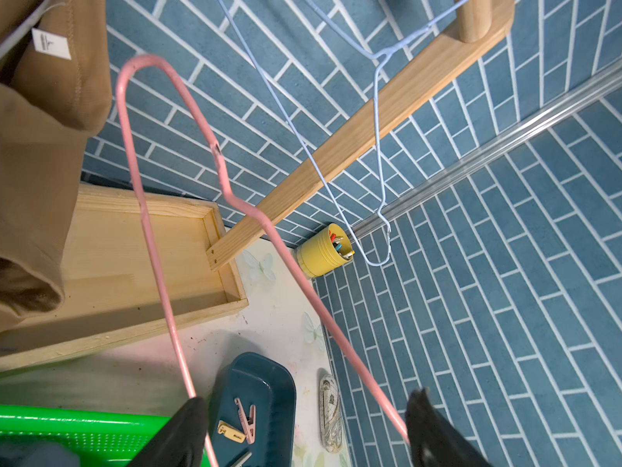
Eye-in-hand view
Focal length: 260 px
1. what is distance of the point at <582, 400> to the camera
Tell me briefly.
Depth: 46.4 cm.
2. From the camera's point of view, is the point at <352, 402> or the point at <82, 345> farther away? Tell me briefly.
The point at <352, 402> is further away.
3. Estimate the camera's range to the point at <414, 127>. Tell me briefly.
That's 55.4 cm.
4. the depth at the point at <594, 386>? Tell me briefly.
Approximately 46.1 cm.
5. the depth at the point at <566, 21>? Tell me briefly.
Depth: 44.3 cm.
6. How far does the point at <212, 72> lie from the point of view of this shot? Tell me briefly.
37.9 cm, roughly.
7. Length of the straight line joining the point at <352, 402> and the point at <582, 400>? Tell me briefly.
Somewhere around 48.7 cm.
